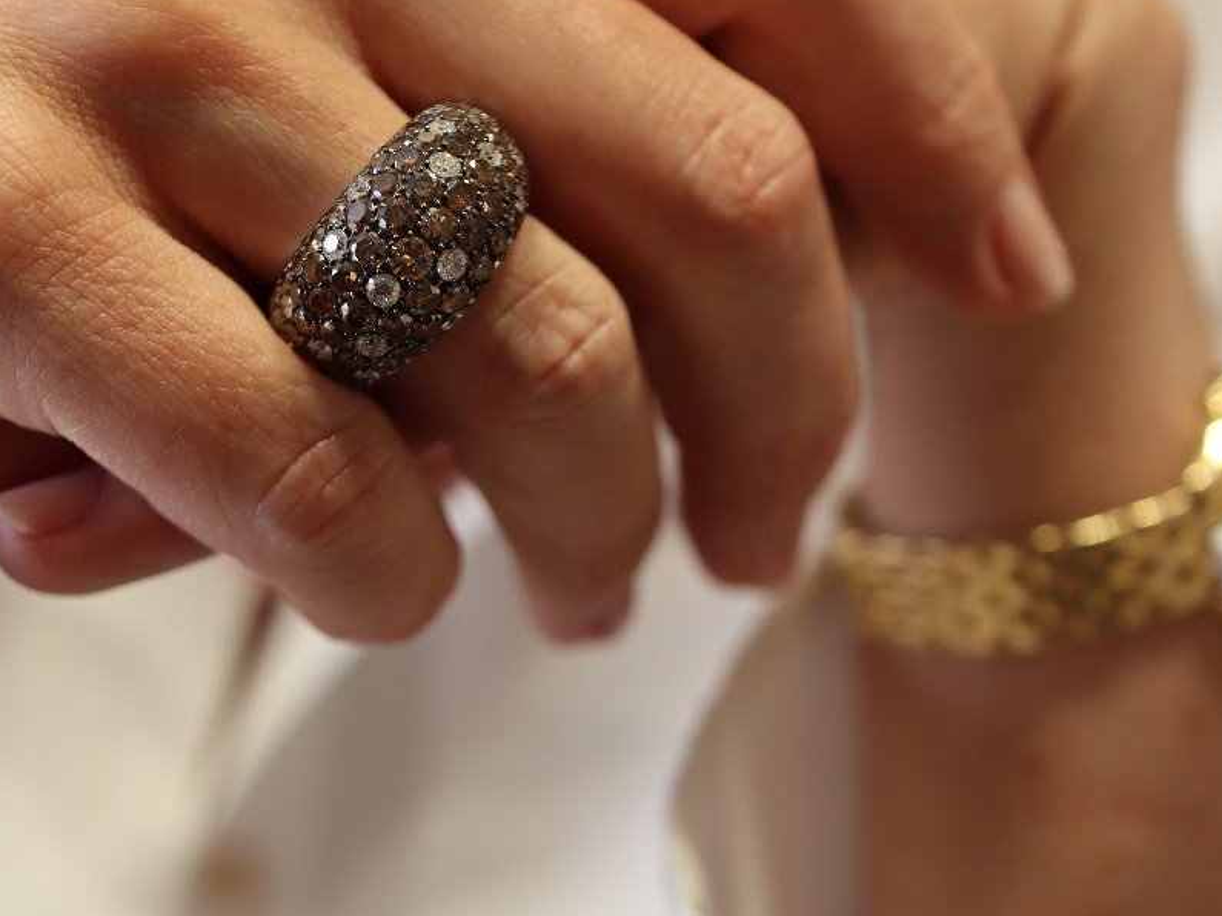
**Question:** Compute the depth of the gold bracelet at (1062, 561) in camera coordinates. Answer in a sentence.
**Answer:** Looking through the camera, the gold bracelet at (1062, 561) is about 9.8 inches away.

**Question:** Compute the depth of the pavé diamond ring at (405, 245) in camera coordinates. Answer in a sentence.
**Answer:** Looking through the camera, the pavé diamond ring at (405, 245) is about 7.0 inches away.

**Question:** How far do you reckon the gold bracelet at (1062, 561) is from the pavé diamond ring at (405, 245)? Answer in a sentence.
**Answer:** The gold bracelet at (1062, 561) and the pavé diamond ring at (405, 245) sit about 4.2 inches from each other.

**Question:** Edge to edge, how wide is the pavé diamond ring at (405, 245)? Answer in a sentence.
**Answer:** Side to side, the width of the pavé diamond ring at (405, 245) is about 0.5 inches.

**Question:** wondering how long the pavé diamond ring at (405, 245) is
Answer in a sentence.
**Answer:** Lengthwise, the pavé diamond ring at (405, 245) comes in at around 1.0 inches.

